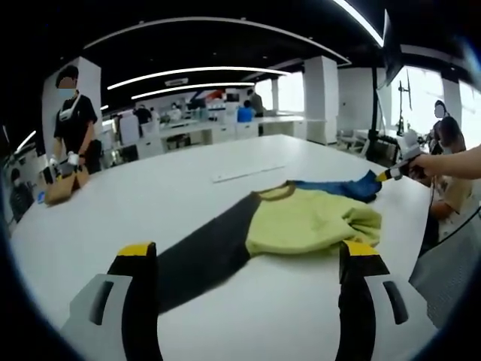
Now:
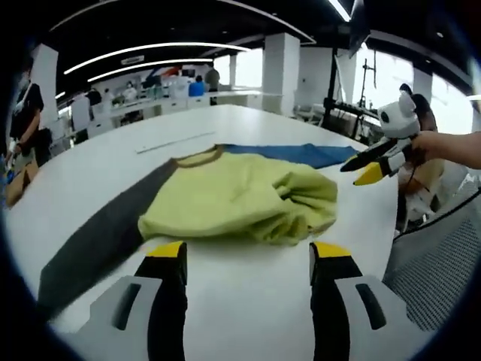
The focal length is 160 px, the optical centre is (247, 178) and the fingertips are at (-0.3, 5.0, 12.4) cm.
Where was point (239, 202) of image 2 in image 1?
[318, 229]
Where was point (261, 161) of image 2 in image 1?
[326, 197]
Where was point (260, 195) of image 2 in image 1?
[333, 225]
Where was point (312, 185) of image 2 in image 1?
[366, 217]
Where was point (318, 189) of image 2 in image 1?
[369, 219]
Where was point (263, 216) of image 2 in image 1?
[338, 239]
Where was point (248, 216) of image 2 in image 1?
[329, 239]
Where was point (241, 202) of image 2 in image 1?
[320, 229]
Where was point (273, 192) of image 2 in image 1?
[343, 222]
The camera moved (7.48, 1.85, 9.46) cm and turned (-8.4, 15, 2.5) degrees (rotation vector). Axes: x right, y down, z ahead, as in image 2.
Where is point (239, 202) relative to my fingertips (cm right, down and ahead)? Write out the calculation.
Match in image 1: (318, 229)
Lens distortion: too large to triangulate
Estimated depth ≈ 18.2 cm
Right of the camera = (x − centre x) × depth ÷ focal length = (239 − 247) × 18.2 ÷ 160 = -0.9 cm
Down from the camera = (y − centre y) × depth ÷ focal length = (202 − 178) × 18.2 ÷ 160 = 2.7 cm
From the fingertips = (right, down, depth) − fingertips = (-0.9, 2.7, 18.2) − (-0.3, 5.0, 12.4) = (-0.6, -2.3, 5.8) cm
Is that point where the fingertips would close? no
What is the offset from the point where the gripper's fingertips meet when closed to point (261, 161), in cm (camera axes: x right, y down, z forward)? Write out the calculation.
Match in image 1: (326, 197)
Lens distortion: too large to triangulate
Estimated depth ≈ 33.0 cm
Right of the camera = (x − centre x) × depth ÷ focal length = (261 − 247) × 33.0 ÷ 160 = 2.9 cm
Down from the camera = (y − centre y) × depth ÷ focal length = (161 − 178) × 33.0 ÷ 160 = -3.5 cm
From the fingertips = (right, down, depth) − fingertips = (2.9, -3.5, 33.0) − (-0.3, 5.0, 12.4) = (3.2, -8.5, 20.6) cm
Is that point where the fingertips would close? no
